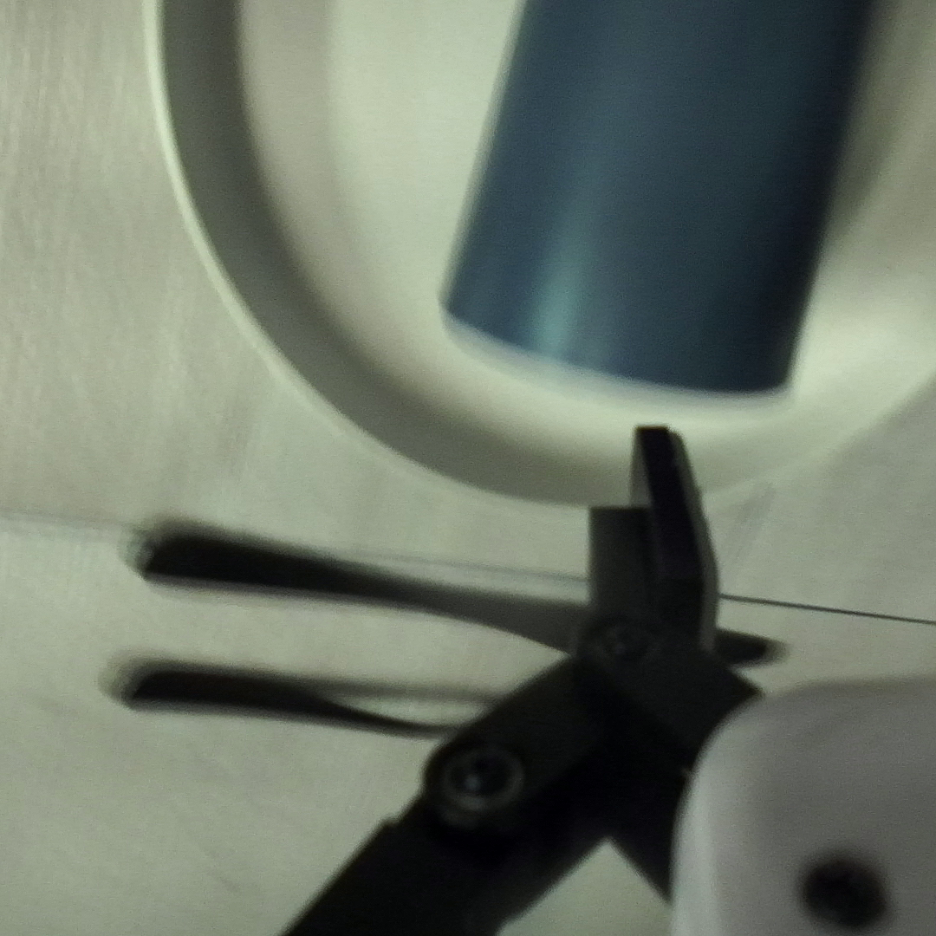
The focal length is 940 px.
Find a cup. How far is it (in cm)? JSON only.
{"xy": [653, 194], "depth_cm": 20.6}
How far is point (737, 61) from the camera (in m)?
0.198
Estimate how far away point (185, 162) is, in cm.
21.7
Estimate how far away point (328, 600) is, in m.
0.311
